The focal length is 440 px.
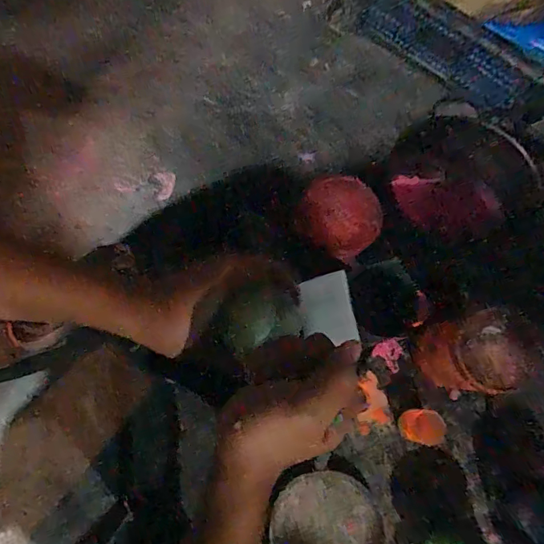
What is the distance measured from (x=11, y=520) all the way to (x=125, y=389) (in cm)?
30.0

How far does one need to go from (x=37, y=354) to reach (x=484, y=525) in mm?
853

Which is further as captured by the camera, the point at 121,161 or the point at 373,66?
the point at 373,66

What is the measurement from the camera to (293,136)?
101.2 cm

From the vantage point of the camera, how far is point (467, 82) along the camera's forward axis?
1.038 m

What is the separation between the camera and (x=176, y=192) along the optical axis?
92.9cm

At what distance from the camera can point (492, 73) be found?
101.4cm

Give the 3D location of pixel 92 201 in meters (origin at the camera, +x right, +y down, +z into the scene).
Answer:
(-0.367, -0.144, 0.881)

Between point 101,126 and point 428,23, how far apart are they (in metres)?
0.729

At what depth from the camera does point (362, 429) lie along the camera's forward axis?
32.76 inches

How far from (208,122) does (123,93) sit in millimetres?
183

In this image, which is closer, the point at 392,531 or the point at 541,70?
the point at 392,531

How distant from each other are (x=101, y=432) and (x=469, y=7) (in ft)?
3.707

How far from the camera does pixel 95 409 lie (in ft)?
2.701

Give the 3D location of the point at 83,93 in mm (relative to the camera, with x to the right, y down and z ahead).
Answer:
(-372, -350, 860)

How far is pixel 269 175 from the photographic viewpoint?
0.981 metres

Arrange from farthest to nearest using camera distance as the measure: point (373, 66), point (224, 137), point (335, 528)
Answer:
point (373, 66), point (224, 137), point (335, 528)

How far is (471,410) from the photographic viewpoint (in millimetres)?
832

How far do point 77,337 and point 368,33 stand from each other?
920mm

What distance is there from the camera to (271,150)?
98.3 centimetres

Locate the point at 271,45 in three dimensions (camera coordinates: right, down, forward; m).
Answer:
(-0.007, -0.530, 1.076)

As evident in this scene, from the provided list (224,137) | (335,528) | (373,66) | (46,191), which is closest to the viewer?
(335,528)

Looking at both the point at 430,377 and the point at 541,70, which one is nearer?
the point at 430,377
